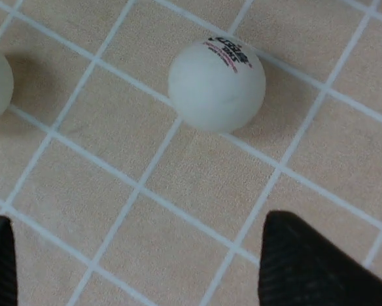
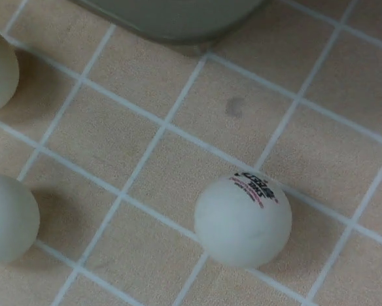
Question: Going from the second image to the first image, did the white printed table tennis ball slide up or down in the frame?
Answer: up

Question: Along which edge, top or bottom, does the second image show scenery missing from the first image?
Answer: top

